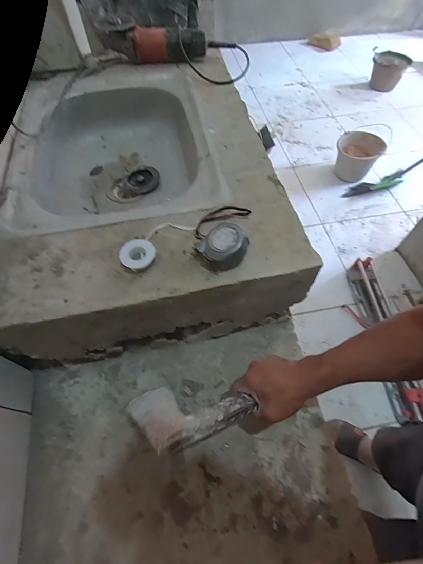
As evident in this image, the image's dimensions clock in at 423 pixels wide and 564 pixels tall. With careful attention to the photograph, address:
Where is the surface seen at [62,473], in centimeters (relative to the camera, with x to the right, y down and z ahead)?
(-23.0, 29.7, 45.2)

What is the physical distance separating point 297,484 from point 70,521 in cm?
34.3

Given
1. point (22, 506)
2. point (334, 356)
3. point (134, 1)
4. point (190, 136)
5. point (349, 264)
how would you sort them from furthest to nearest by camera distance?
1. point (134, 1)
2. point (349, 264)
3. point (190, 136)
4. point (22, 506)
5. point (334, 356)

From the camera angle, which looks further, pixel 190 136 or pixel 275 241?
pixel 190 136

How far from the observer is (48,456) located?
462 mm

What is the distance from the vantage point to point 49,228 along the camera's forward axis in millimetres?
481

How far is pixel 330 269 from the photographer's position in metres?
1.554

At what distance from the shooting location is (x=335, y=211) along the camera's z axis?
68.56 inches

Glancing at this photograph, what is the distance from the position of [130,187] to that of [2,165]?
0.256m

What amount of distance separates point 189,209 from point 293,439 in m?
0.422

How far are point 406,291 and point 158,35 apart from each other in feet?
4.789

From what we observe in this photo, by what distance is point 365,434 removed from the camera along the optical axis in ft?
3.477

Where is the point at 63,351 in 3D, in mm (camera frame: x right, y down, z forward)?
(-241, 113, 477)

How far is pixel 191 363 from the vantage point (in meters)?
0.542

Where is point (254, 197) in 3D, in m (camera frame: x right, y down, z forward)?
(0.075, -0.148, 0.513)

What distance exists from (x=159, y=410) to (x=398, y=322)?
0.333 meters

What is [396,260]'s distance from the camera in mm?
1537

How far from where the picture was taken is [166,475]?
0.457m

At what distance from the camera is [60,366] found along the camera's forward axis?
1.739 ft

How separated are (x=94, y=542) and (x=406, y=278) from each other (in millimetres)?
1600

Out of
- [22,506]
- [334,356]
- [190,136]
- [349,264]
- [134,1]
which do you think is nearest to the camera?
[334,356]

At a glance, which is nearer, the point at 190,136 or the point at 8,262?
the point at 8,262

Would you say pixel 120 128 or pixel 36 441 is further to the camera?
pixel 120 128
